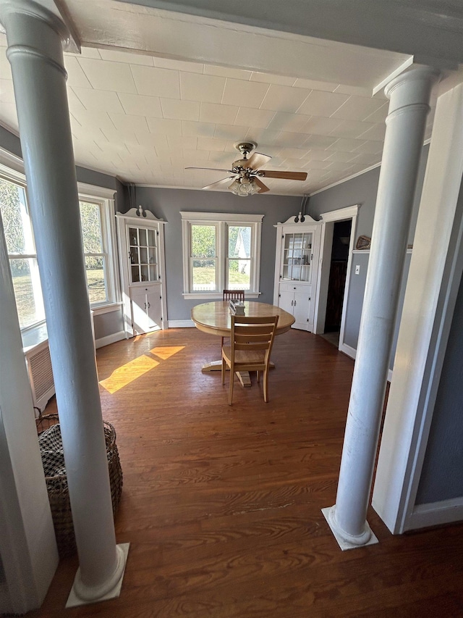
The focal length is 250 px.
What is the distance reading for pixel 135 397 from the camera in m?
2.55

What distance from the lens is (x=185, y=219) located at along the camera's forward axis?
14.9 feet

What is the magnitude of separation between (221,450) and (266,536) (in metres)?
0.65

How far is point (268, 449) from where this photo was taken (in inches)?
76.0

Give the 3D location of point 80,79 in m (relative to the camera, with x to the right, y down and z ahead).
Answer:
(-1.02, -1.55, 1.70)

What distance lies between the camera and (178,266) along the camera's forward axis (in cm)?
472

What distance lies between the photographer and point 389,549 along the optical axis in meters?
1.29

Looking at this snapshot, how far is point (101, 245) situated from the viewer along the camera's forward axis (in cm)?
383

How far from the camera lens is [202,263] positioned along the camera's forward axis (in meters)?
4.83

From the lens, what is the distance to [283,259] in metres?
4.89

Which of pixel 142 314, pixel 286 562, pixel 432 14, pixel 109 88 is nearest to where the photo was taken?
pixel 432 14

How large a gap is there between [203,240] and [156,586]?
14.5ft

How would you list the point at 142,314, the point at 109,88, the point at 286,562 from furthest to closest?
the point at 142,314 → the point at 109,88 → the point at 286,562

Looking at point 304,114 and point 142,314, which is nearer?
point 304,114

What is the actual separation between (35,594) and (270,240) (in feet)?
16.0

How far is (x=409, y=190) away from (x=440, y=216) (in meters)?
0.21

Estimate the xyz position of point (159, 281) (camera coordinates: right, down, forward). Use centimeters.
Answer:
(-133, -51, 464)

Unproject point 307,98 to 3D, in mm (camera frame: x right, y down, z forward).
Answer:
(557, -1545, 1856)

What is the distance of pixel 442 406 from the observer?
4.09 feet

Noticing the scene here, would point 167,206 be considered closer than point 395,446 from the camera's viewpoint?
No

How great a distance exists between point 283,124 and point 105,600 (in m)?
3.26

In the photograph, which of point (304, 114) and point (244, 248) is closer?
point (304, 114)

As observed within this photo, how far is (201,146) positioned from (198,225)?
6.51 ft
